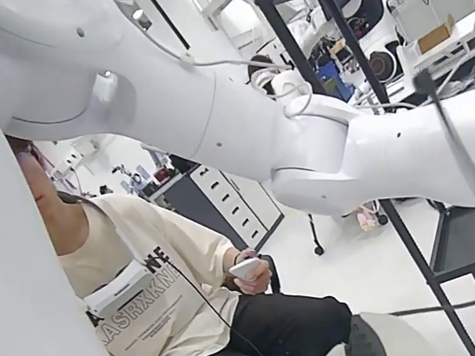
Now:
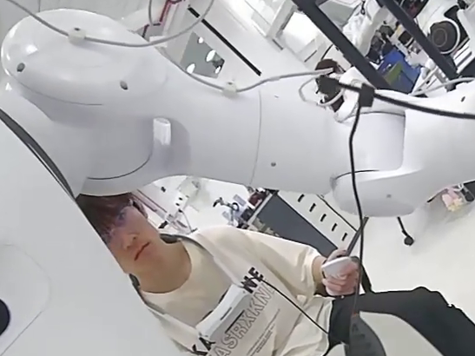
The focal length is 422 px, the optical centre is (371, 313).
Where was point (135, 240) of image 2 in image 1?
[33, 191]
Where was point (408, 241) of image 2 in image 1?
[318, 251]
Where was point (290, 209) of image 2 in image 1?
[201, 194]
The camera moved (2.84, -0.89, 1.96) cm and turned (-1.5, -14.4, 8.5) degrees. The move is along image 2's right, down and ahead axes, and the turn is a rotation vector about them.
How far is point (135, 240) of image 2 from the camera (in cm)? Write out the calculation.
In image 1: (33, 191)
Lens distortion: too large to triangulate
Depth: about 75.8 cm
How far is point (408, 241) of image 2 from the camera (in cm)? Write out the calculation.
In image 1: (318, 251)
Lens distortion: small
Corrected for the turn = (318, 251) rotated by (1.5, 14.4, -8.5) degrees = (415, 240)
Shift in x = 415 - 408 = 7 px, too small to triangulate
Depth: about 210.8 cm
